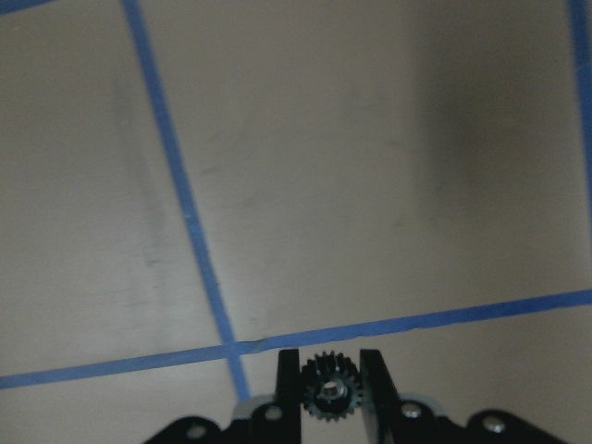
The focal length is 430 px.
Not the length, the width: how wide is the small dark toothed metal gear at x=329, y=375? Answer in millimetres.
17 mm.

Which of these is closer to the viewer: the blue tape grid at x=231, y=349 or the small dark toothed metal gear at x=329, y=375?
The small dark toothed metal gear.

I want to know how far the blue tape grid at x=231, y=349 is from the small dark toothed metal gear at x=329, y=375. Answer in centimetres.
16.4 cm.

